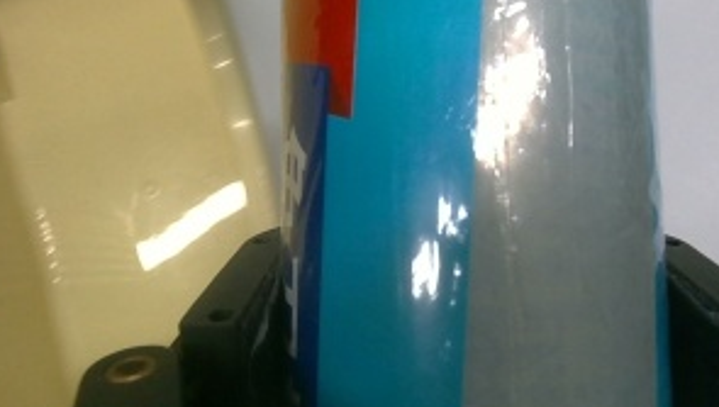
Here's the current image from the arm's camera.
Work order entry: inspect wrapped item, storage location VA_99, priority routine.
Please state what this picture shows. The picture shows a close view of a glossy, rounded item with blue and grey areas between black gripper parts, with a pale yellow object beside it.
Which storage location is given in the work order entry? Storage location VA_99.
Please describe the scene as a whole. A shiny item with a wrapped or printed surface in blue and grey, along with a patch of red and dark blue, fills much of the view. Black parts, apparently belonging to a gripper, appear on both sides of it. A glossy pale yellow object lies to the left against a whitish background.
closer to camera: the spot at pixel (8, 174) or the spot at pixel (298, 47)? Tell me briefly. Closer: the spot at pixel (298, 47)
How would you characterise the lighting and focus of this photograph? The image is somewhat soft in focus, with bright glare on the shiny surfaces.
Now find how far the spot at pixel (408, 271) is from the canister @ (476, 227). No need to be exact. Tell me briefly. That's roughly 1 cm.
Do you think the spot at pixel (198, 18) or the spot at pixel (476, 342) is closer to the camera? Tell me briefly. Going with the spot at pixel (476, 342).
